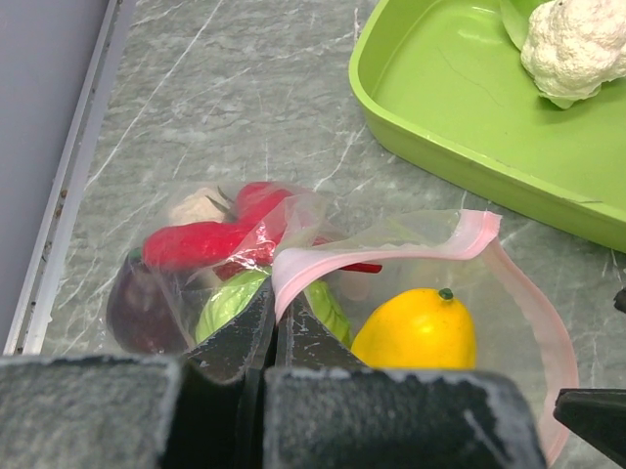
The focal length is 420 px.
(1) Relative to the camera, is the yellow fruit at x=417, y=329 nearer than the metal rail at x=69, y=186? Answer yes or no.
Solution: yes
(2) Relative to the camera, is pixel x=440, y=327 nearer than pixel x=65, y=27? Answer yes or no.
Solution: yes
(3) Relative to the camera, is pixel x=308, y=65 nearer than pixel x=603, y=332? Answer yes or no.
Solution: no
